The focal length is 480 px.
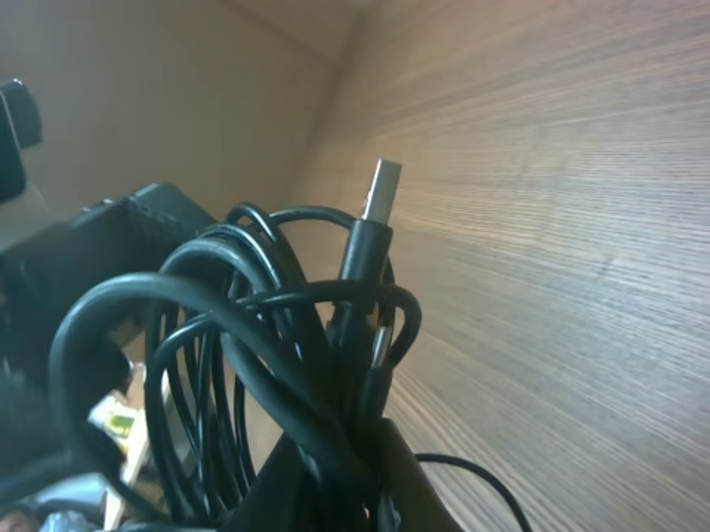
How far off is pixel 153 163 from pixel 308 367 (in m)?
0.85

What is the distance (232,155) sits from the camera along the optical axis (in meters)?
0.88

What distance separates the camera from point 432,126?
52.0cm

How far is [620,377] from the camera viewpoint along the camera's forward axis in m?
0.25

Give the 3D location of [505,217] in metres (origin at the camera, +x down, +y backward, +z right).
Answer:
(-0.037, -0.373, 0.116)

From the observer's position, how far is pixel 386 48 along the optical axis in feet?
2.37

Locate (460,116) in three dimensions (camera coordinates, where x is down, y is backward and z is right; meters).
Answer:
(-0.149, -0.476, 0.105)

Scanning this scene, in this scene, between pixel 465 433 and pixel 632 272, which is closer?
pixel 632 272

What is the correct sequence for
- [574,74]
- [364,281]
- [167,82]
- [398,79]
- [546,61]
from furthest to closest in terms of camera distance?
[167,82]
[398,79]
[546,61]
[574,74]
[364,281]

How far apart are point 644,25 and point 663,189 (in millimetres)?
128

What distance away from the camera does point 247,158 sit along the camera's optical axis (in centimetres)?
88.5

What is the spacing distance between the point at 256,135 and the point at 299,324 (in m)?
0.85

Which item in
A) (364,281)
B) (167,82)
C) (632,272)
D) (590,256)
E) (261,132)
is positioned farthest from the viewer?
(261,132)

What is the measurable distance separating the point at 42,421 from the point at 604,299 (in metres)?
0.27

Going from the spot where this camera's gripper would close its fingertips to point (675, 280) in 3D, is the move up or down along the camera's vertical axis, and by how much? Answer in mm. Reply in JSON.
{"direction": "up", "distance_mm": 27}

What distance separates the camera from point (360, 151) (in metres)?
0.68

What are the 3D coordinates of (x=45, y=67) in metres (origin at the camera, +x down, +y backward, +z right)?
(-0.316, -0.746, -0.492)

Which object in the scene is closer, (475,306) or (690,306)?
(690,306)

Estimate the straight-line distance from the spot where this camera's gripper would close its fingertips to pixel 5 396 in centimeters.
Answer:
10.5

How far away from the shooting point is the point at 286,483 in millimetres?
65

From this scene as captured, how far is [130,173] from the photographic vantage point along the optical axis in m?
0.82

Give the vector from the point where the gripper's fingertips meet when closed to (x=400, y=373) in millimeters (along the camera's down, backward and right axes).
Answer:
(60, -328, 41)

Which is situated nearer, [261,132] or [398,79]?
[398,79]

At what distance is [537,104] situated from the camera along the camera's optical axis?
15.04 inches

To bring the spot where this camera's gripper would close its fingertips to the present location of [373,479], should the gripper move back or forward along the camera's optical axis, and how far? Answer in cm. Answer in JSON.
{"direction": "back", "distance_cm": 2.0}

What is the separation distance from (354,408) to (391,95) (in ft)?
2.04

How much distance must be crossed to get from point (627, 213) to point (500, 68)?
22.5cm
